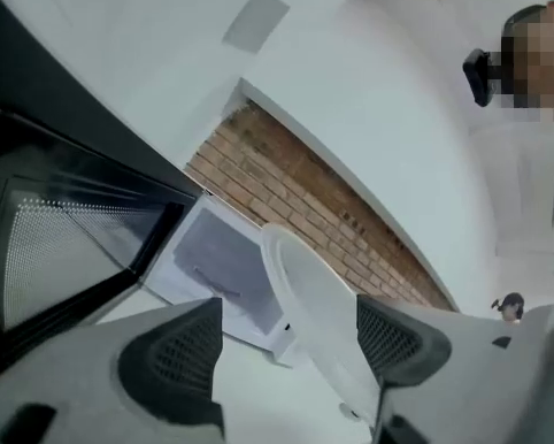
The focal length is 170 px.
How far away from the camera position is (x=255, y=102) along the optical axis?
684 mm

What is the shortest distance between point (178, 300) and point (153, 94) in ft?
1.88

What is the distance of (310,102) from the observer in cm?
58.5

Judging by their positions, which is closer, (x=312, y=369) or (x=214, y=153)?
(x=312, y=369)

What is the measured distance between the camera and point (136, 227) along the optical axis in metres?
0.19

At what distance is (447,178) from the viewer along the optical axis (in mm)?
862

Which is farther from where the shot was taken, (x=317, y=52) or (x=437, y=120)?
(x=437, y=120)

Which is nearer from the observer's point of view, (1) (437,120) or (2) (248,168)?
(2) (248,168)

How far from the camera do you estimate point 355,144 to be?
64.8cm

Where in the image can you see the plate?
[317,312]

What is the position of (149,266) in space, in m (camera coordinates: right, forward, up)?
(-0.237, 0.285, -0.084)

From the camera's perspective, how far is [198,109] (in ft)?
1.51

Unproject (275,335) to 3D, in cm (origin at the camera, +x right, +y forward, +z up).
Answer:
(-0.7, 37.3, -26.9)

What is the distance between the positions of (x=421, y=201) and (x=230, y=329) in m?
1.06

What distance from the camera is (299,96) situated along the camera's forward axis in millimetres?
571

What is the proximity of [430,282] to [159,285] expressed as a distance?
174.4 cm

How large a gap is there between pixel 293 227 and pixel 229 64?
0.67 m

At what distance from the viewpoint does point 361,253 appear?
0.87m
